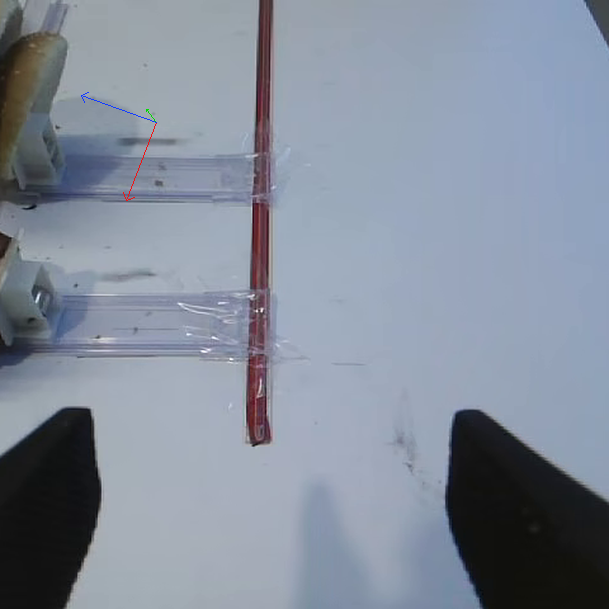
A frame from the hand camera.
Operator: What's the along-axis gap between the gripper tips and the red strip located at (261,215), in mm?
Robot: Approximately 268mm
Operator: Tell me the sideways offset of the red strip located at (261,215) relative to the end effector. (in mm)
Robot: Left by 5mm
